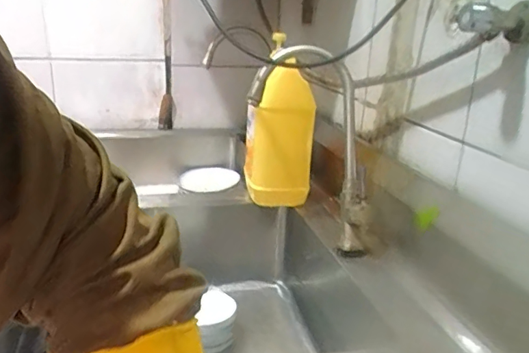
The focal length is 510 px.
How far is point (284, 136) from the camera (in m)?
0.935
